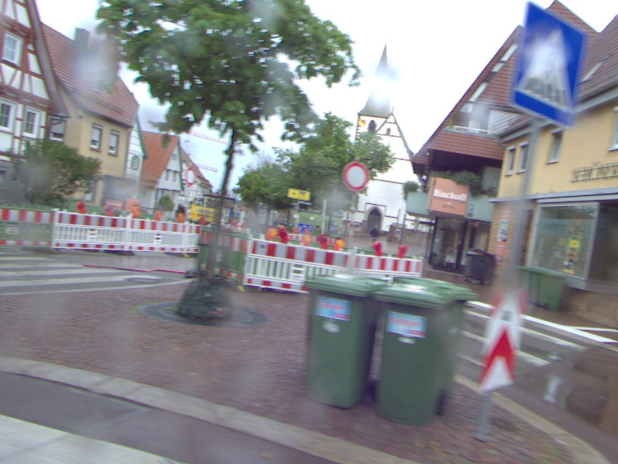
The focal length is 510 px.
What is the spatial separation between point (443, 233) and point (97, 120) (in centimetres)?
2114

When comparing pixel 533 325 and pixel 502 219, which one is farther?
pixel 502 219

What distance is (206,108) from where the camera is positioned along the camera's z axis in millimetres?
7821

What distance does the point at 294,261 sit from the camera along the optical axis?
35.0ft

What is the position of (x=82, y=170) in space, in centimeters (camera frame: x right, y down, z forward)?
(-938, -246, 2282)

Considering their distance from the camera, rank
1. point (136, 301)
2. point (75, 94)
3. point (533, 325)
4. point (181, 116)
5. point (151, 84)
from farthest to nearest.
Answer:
point (75, 94)
point (136, 301)
point (151, 84)
point (181, 116)
point (533, 325)

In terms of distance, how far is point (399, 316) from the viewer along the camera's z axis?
4.03 metres

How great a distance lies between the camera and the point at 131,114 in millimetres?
35574

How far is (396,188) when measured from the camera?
7475 centimetres

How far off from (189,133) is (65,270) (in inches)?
202

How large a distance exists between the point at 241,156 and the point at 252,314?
7.82ft

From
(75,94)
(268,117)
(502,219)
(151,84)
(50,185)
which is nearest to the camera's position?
(268,117)

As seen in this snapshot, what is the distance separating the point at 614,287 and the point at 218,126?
38.6 feet

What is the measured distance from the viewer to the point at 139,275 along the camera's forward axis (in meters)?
11.8

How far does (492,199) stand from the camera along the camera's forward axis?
981 inches

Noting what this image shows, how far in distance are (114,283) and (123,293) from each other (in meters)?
1.30

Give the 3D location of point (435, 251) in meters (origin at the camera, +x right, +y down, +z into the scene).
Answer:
(8.03, 1.20, 31.85)

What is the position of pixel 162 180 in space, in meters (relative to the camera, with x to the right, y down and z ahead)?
(-18.49, -6.33, 68.64)

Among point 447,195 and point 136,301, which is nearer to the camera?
point 136,301

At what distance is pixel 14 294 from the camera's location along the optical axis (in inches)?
312

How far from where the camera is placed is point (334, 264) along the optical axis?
10.6 meters

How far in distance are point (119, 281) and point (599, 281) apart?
1212 centimetres

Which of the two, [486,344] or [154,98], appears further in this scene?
[486,344]
